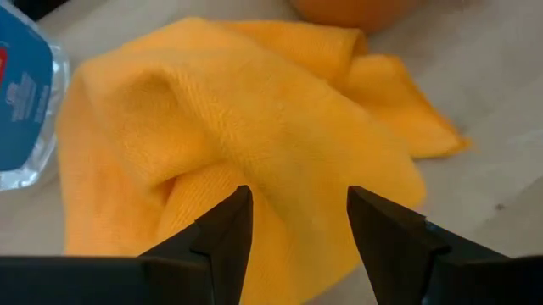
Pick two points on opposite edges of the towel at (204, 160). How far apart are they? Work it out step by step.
Real span ~ 21.9 cm
Edges: (58, 156), (415, 167)
Span in pixels = sqrt((415 - 58)**2 + (167 - 156)**2) = 357 px
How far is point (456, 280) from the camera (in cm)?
5.0
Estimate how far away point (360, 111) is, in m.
0.15
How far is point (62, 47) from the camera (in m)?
0.20
